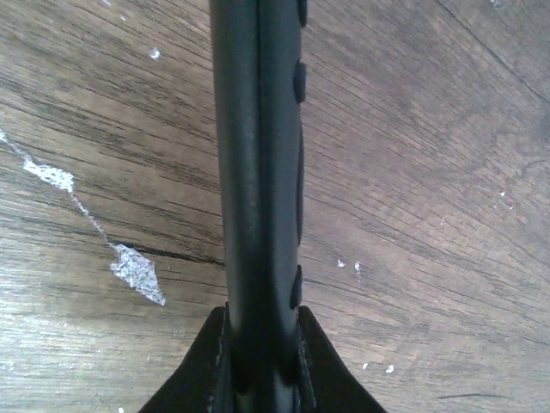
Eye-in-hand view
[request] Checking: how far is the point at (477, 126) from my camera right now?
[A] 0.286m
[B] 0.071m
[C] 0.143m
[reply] [C] 0.143m
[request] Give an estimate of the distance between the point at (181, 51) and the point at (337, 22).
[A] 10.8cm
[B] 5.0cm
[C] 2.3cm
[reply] [B] 5.0cm
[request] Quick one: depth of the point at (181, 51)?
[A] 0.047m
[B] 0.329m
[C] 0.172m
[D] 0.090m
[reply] [D] 0.090m
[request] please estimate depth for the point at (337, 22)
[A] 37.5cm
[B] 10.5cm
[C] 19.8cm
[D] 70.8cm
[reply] [B] 10.5cm
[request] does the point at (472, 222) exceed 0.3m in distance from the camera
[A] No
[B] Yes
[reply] [A] No
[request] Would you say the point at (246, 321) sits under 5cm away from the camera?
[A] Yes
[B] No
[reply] [B] No
